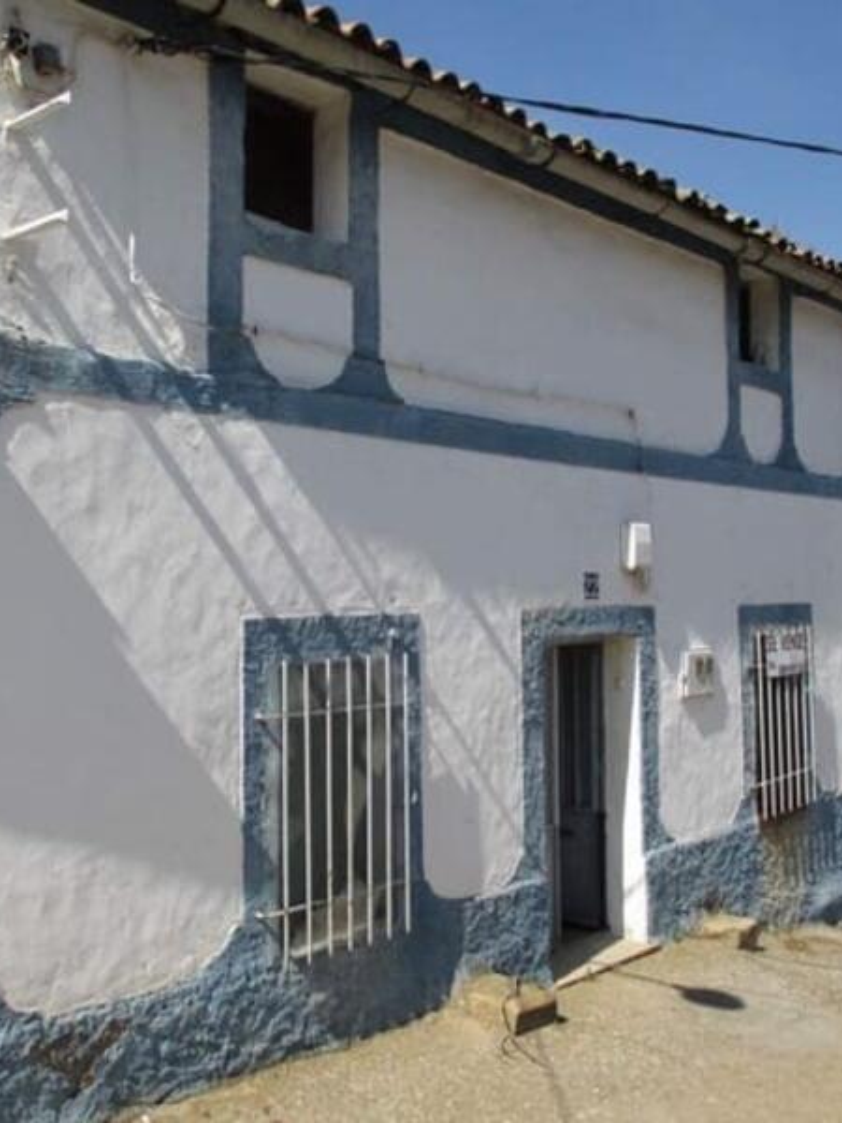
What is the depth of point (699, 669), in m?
8.633
